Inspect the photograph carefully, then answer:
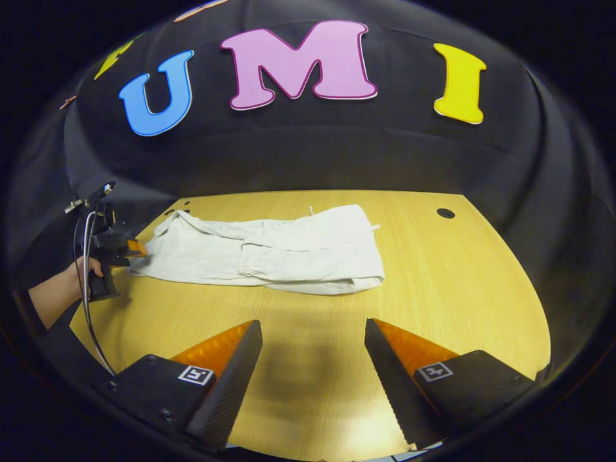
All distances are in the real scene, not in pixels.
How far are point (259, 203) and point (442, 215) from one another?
0.544 m

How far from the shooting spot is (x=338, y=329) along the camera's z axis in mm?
275

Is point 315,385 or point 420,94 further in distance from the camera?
point 420,94

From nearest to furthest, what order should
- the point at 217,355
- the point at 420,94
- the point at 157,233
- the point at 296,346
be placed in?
the point at 217,355
the point at 296,346
the point at 420,94
the point at 157,233

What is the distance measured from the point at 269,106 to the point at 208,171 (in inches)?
12.90

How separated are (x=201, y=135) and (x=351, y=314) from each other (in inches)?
25.49

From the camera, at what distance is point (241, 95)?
0.400 m

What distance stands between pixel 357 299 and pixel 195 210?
0.622 meters

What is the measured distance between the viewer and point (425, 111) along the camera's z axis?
379mm

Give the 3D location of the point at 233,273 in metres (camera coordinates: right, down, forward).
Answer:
(-0.151, 0.096, 0.390)

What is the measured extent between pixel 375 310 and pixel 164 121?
0.774m

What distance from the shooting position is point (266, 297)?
1.117 feet

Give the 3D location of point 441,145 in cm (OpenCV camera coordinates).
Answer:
(37.4, -27.7, 44.1)

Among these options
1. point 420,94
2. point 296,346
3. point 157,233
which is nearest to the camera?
point 296,346

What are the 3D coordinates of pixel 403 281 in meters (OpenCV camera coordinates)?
(0.175, 0.103, 0.335)

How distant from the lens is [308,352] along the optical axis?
0.811 ft

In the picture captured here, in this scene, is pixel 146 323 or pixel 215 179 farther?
pixel 215 179

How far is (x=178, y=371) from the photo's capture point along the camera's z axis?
0.059m

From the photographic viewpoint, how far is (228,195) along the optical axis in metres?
0.708

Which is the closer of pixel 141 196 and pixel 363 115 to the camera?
pixel 363 115

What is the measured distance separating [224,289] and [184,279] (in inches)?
4.43

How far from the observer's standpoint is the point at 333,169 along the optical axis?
1.892 feet

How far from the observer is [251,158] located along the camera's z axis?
0.567 metres
